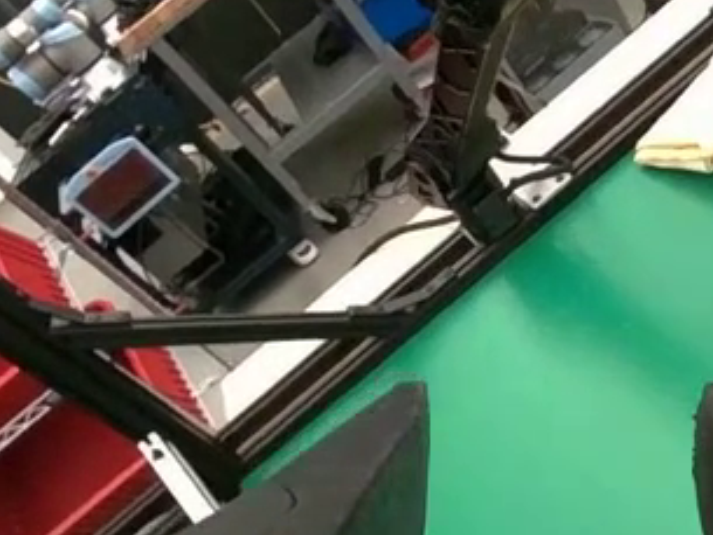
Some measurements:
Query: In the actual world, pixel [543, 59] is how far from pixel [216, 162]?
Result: About 1.30 metres
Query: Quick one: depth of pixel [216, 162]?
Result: About 3.03 metres
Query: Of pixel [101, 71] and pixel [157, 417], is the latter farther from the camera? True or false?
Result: False
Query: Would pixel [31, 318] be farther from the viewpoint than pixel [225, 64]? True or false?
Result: False
